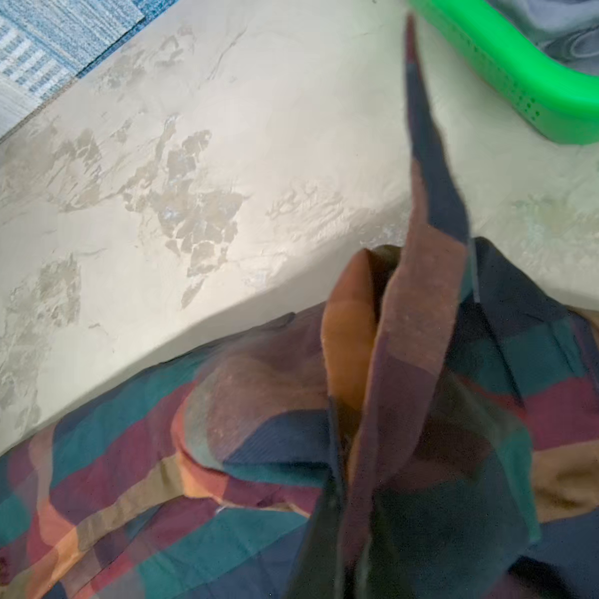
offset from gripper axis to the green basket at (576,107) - Right by 0.103m, then up by 0.090m.
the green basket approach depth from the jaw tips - 0.104m.
